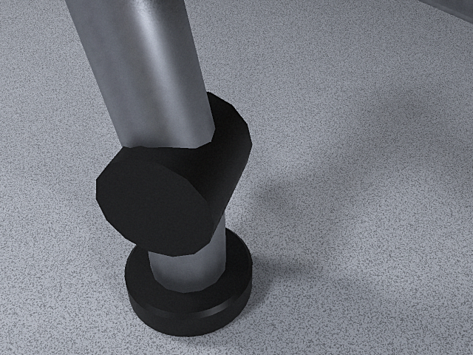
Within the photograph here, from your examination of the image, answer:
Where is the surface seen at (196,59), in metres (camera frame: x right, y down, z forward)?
(-0.028, -0.083, 0.326)

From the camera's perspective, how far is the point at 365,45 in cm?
94.9

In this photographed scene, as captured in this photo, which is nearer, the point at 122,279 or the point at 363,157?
the point at 122,279

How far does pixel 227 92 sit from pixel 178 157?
48.8 centimetres

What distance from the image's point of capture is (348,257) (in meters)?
0.508

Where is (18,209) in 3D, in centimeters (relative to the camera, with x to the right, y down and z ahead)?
(-26.7, 3.9, 56.8)

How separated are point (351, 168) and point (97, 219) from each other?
0.338 m

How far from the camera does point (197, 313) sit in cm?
41.3

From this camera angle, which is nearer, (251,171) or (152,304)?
(152,304)

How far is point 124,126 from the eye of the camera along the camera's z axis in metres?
0.326

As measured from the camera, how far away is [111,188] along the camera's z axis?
0.345m

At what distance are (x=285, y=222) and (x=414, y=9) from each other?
810 mm

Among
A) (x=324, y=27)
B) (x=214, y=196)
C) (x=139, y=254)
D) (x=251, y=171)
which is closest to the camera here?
(x=214, y=196)

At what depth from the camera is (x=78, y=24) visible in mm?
292

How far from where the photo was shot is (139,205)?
0.347m

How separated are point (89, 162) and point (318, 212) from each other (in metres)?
0.321

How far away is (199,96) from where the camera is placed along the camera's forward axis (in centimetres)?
33.1

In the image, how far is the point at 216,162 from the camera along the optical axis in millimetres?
349

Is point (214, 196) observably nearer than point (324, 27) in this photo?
Yes

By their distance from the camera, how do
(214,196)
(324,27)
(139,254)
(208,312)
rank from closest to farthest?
(214,196) < (208,312) < (139,254) < (324,27)

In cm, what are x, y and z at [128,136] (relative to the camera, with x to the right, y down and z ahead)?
(-7.7, -2.9, 33.1)

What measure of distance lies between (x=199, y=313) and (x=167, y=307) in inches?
1.19

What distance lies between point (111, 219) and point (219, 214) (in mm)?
88
